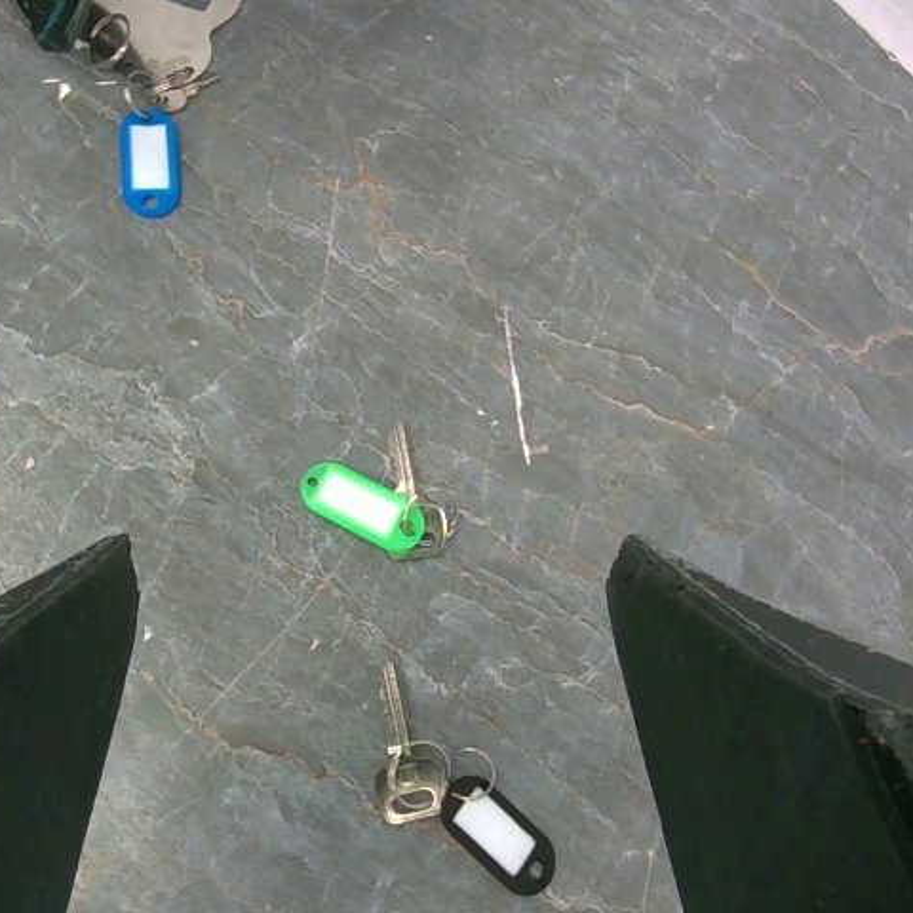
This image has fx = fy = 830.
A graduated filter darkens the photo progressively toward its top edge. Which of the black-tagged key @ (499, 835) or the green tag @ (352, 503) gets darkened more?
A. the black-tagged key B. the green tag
B
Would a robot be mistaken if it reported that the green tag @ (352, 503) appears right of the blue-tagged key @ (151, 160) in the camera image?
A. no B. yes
A
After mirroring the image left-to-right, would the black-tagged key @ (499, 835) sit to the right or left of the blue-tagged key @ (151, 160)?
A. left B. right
A
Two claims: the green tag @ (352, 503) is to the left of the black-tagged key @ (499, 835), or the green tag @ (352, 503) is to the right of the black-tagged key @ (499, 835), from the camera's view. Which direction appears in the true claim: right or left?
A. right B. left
B
